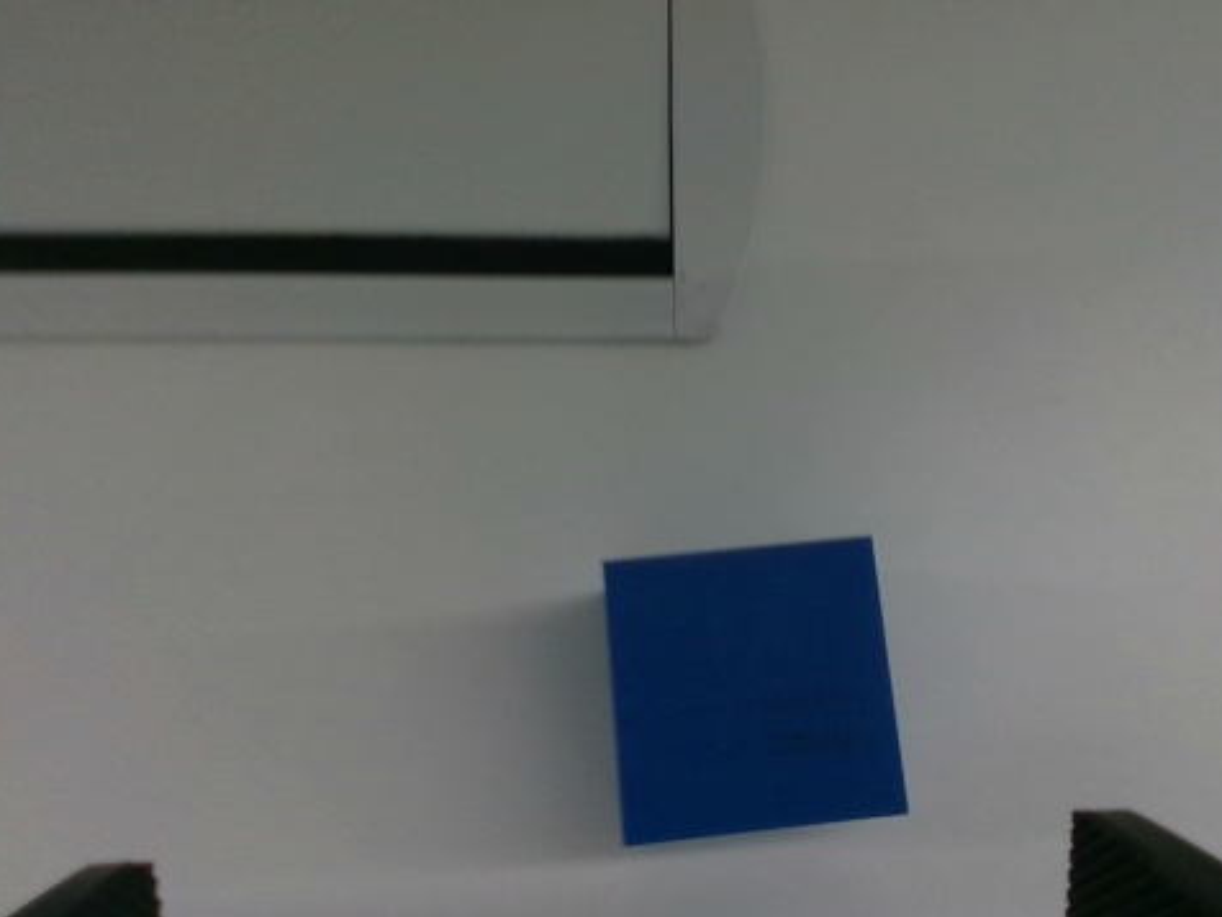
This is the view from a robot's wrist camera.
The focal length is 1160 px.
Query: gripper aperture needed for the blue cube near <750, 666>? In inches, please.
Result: approx. 1.8 in
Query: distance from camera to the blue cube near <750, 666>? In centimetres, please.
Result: approx. 19.7 cm
